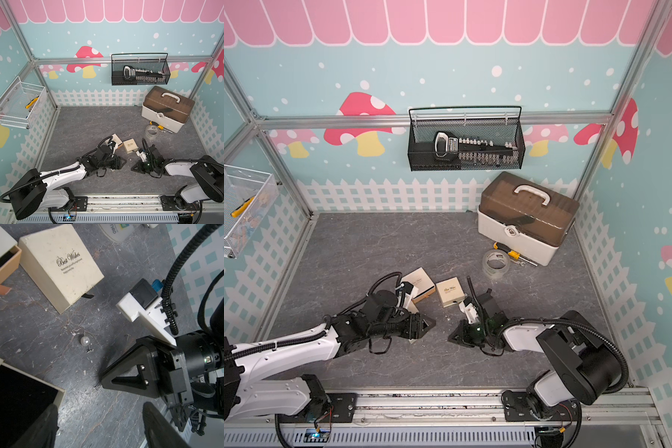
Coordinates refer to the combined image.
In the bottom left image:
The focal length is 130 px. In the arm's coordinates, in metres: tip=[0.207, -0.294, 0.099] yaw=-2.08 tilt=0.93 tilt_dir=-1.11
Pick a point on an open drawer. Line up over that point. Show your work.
Open drawer: at (2, 406)
Going straight down, the gripper lands at: (57, 395)
Offset right in the picture ~ -0.056 m
Offset up in the picture ~ 0.000 m
Picture right, in the arm's axes = (cos(yaw), sin(yaw)) = (cos(-2.08), sin(-2.08)) = (-0.487, -0.873)
Picture up, in the arm's axes = (-sin(yaw), cos(yaw)) = (0.873, -0.487)
Move = offset right * picture right + offset up * picture up = -0.056 * (-0.487, -0.873) + 0.000 * (0.873, -0.487) = (0.027, 0.049) m
Target = tip + move = (0.207, -0.294) + (0.027, 0.049) = (0.234, -0.245) m
Distance to move = sqrt(0.027**2 + 0.049**2) = 0.056 m
Lined up before moving (within 0.02 m)? 0.056 >= 0.02, so no
